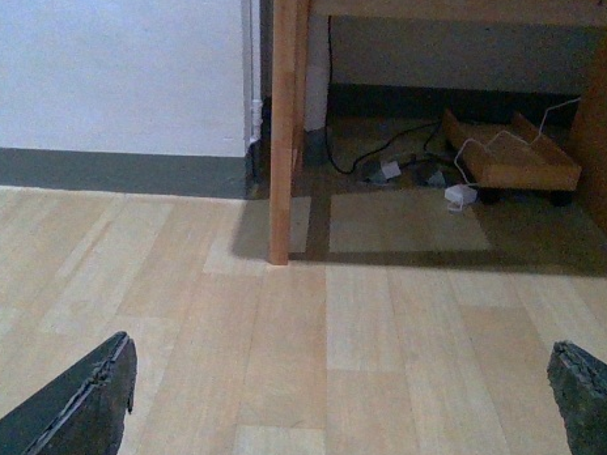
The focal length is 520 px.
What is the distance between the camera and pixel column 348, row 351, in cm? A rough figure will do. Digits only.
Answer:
84
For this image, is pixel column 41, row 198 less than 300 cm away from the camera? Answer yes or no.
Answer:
Yes
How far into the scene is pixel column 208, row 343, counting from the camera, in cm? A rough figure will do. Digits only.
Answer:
85
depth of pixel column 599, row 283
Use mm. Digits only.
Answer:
1028
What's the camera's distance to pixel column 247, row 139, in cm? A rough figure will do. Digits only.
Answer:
116
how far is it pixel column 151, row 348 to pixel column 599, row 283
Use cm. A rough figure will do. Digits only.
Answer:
86
